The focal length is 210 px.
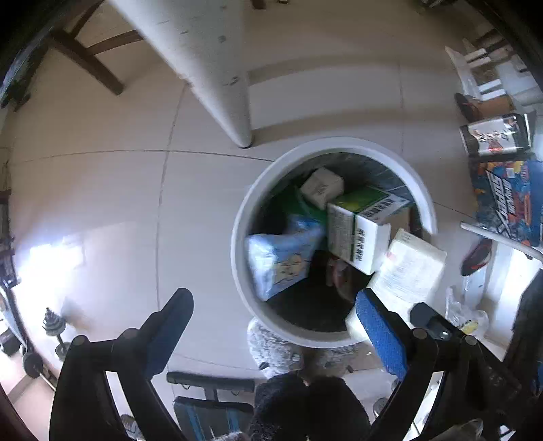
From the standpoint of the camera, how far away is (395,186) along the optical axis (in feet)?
0.752

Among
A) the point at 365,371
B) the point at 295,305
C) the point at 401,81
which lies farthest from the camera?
the point at 365,371

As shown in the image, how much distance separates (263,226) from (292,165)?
3.36 inches

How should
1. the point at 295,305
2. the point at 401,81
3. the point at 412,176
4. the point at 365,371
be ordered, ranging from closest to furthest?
the point at 412,176 → the point at 295,305 → the point at 401,81 → the point at 365,371

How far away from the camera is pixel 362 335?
221mm

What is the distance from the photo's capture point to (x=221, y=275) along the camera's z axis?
48.5 cm

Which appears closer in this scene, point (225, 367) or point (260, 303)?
point (260, 303)

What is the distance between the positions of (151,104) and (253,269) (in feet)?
1.726

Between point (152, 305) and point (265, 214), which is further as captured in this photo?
point (152, 305)

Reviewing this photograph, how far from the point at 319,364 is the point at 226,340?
26.3cm

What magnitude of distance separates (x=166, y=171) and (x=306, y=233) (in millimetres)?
393

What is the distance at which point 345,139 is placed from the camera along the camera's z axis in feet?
0.624

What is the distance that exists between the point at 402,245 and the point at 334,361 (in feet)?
1.365

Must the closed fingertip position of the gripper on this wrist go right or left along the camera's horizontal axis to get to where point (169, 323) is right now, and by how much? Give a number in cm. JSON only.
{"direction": "left", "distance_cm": 5.2}

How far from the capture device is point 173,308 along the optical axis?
97 mm

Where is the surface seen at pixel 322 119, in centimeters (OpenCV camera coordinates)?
(12.1, -26.3, 43.9)

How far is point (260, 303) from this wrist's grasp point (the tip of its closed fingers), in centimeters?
10.1

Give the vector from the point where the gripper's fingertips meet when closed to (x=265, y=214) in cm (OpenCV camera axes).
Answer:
(-0.8, -5.2, 11.5)

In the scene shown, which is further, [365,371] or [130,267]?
[365,371]

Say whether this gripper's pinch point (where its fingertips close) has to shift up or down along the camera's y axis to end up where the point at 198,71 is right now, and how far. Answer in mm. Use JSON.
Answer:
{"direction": "up", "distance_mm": 156}

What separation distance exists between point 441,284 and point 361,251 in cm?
58.8

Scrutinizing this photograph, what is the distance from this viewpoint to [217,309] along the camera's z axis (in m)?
0.497

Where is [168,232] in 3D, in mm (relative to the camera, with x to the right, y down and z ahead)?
(-256, 8, 465)

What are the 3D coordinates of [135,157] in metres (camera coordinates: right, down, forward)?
(-0.357, -0.187, 0.434)

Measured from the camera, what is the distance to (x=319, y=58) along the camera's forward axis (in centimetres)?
41.0

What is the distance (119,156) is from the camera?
0.430m

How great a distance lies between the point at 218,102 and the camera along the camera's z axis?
0.606 ft
